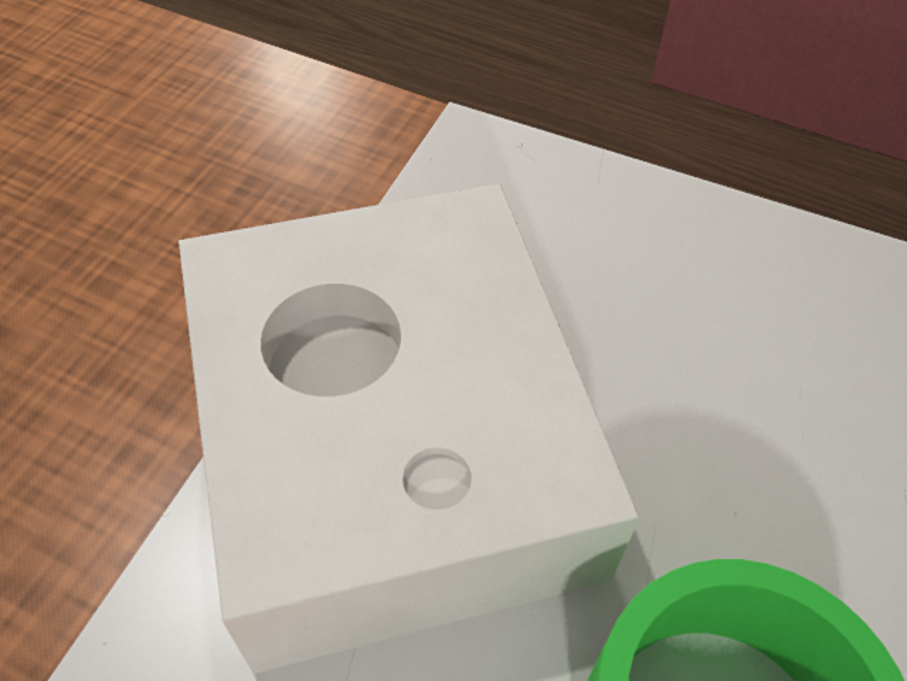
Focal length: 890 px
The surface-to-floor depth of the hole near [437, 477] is 4 millimetres.
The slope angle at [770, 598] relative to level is 89°.
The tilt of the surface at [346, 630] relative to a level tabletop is 90°.
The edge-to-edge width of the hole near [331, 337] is 51 millimetres.
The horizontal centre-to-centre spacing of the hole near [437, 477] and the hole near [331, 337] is 69 millimetres.
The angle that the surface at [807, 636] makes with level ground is 90°.
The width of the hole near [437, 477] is 23 millimetres.
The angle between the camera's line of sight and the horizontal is 54°.
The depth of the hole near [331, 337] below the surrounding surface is 20 millimetres.
